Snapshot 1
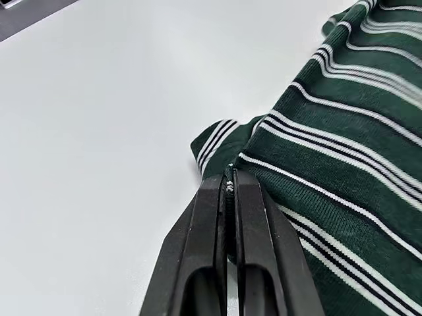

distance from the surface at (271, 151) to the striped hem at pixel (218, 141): 1 in.
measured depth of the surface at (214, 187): 3 in.
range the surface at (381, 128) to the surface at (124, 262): 6 in.
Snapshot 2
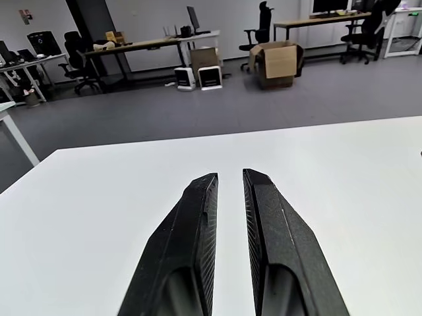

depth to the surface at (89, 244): 11 in.
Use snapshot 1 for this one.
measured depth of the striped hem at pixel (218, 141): 4 in.
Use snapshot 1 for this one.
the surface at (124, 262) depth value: 4 in.
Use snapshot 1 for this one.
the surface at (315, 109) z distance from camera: 5 in.
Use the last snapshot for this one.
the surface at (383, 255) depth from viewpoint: 8 in.
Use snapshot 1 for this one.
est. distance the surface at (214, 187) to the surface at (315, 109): 3 in.
